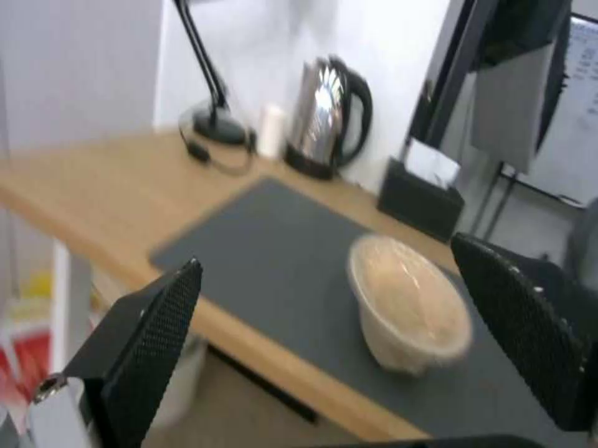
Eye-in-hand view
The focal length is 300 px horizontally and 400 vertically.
1. Report the depth value at the point at [362, 325]. Answer in centimeters. Number only.
34.2
2. Report the depth value at the point at [92, 150]. Answer in centimeters. Number only.
49.7
3. Report the depth value at the paper bowl at [408, 305]. Answer in centimeters. Number only.
41.2
4. Report the depth value at the point at [355, 383]. Answer in centimeters. Number only.
30.0
5. Report the depth value at the point at [473, 269]. Answer in centimeters. Number only.
10.8
6. Report the depth value at the point at [481, 420]. Answer in centimeters. Number only.
32.0
7. From where the camera is, is the point at [18, 102] the more distant one compared to the point at [241, 299]? (Y/N)
Y
